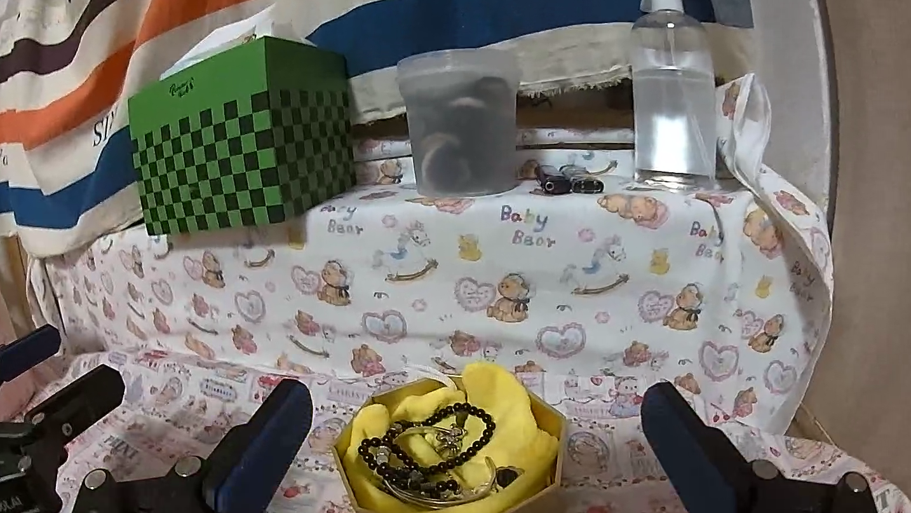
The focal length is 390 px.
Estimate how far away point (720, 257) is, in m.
0.234
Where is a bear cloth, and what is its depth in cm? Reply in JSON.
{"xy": [539, 253], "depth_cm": 25.7}
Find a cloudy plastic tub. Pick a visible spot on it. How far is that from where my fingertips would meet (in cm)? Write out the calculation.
Where the fingertips would meet: at (476, 378), depth ≈ 12.9 cm
Cloudy plastic tub: at (460, 126), depth ≈ 25.7 cm
Forward = object depth - fingertip depth = 25.7 - 12.9 = 12.8 cm
Right of the fingertips ≈ -1.0 cm
Down from the fingertips ≈ -13.6 cm
Distance = √(forward² + right² + down²) = √(12.8² + (-1.0)² + (-13.6)²) = 18.7 cm
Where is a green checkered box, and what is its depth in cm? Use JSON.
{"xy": [241, 151], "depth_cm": 22.9}
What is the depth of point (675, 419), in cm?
8.2
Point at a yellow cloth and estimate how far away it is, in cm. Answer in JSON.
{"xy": [507, 405], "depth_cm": 21.8}
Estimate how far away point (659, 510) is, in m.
0.165
